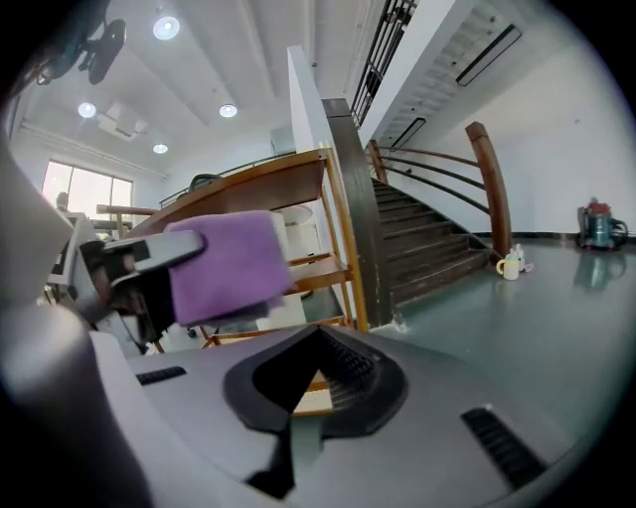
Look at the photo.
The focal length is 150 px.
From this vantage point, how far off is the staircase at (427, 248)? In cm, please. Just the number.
104.1
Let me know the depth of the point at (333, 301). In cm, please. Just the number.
119.8
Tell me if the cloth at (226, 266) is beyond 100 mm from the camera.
yes
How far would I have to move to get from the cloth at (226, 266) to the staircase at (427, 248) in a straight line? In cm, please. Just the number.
131.5
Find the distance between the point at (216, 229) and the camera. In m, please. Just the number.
0.158
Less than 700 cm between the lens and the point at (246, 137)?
yes
